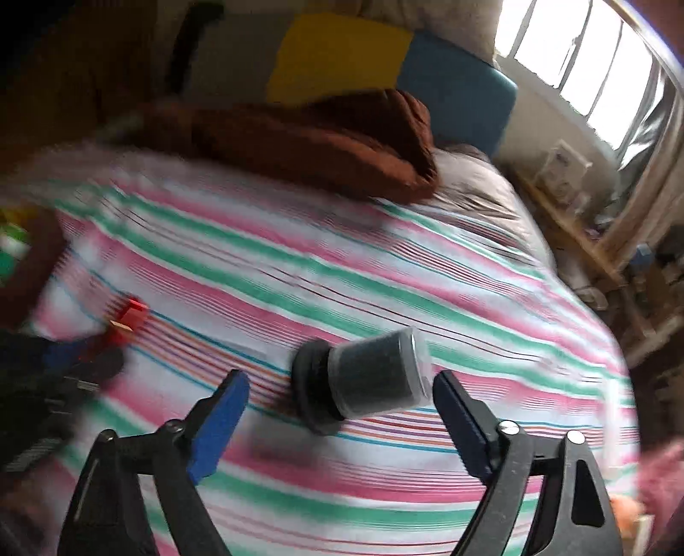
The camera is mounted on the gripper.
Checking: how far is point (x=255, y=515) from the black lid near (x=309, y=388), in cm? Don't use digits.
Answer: Eight centimetres.
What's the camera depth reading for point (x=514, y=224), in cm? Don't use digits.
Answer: Thirty-nine centimetres.
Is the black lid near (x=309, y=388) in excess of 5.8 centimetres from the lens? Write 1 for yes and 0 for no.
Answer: 1
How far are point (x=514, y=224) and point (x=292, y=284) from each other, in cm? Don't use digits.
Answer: Forty-two centimetres.
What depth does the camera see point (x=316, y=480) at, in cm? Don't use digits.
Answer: Thirteen centimetres.
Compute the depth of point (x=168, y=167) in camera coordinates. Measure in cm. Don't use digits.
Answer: Twenty-seven centimetres.
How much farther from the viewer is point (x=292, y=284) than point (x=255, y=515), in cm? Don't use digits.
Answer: Ten centimetres.
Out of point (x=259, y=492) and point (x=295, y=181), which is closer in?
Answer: Point (x=259, y=492).
